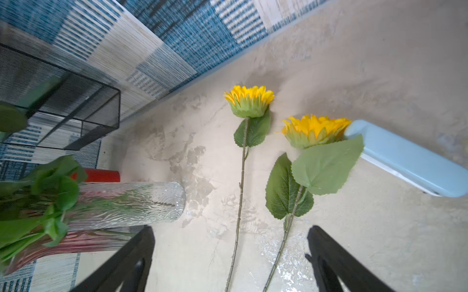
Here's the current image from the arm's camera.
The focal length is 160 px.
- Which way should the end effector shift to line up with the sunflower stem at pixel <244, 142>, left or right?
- right
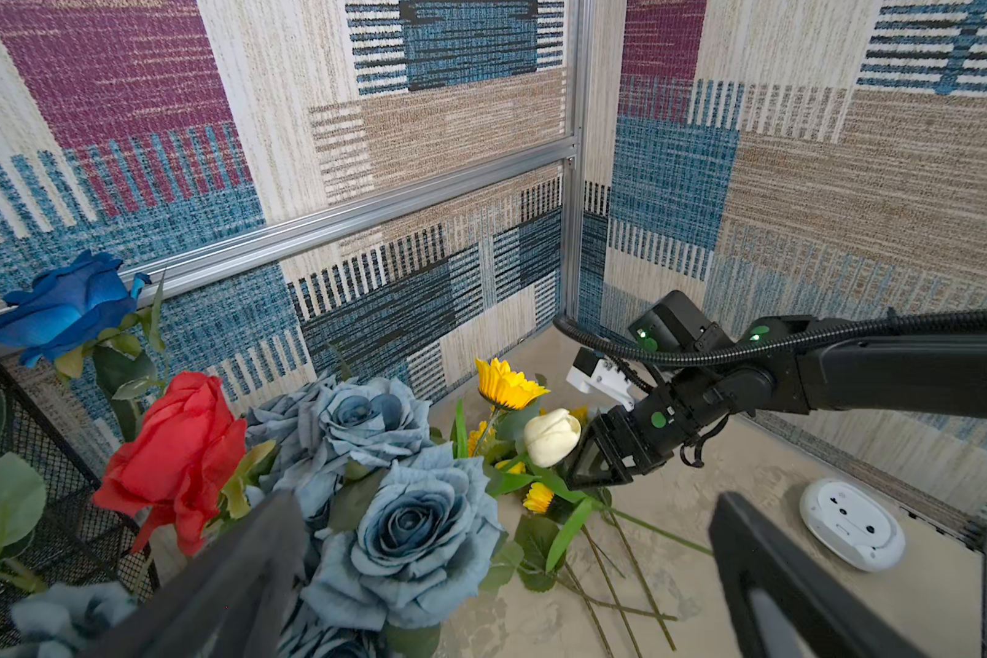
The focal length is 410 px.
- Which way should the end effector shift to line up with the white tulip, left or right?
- right
